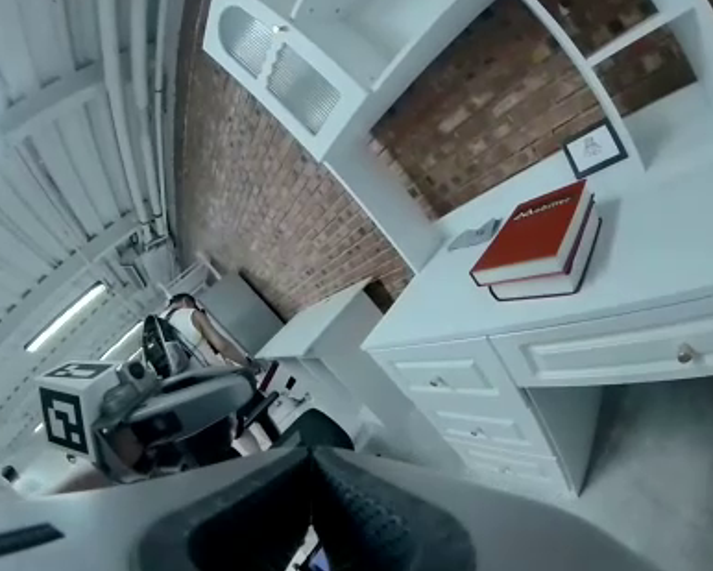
1. Tell me how far into the scene the red book near (538, 237) sits, measured from the camera. Use a full sentence.
From the viewpoint of this photo, the red book near (538, 237) is 42.9 cm away.
2. Find the depth of the point at (486, 274). Use a full sentence.
The camera sees the point at (486, 274) at a depth of 48.5 cm.
3. Which one is more distant from the lens: the point at (359, 97) or the point at (167, 121)? Use a full sentence.
Of the point at (359, 97) and the point at (167, 121), the one farther from the camera is the point at (167, 121).
4. Looking at this photo, what's the depth of the point at (294, 337)? Use a full sentence.
The camera is separated from the point at (294, 337) by 172.5 cm.
5. Depth of the point at (355, 435) from the viewer? Use a full sentence.
The picture puts the point at (355, 435) at a depth of 164.6 cm.
6. Under 100 cm from the camera, the point at (519, 211)?
Yes
7. So how far is the red book near (538, 237) from the point at (486, 274)? Use a full sentence.
The distance separating the red book near (538, 237) and the point at (486, 274) is roughly 10.7 cm.
